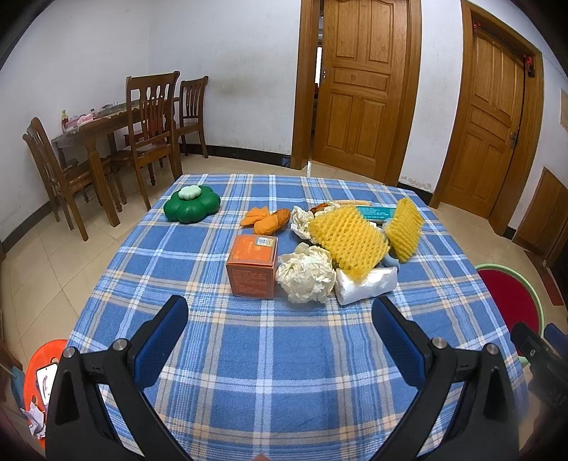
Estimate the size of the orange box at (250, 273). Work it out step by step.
True span ≈ 6.4 cm
Edge pixels: (249, 296), (252, 234)
Apparent span = √((252 - 249)² + (296 - 234)²) = 62 px
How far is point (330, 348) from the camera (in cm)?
17.7
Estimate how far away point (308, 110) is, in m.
1.73
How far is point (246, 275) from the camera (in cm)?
19.9
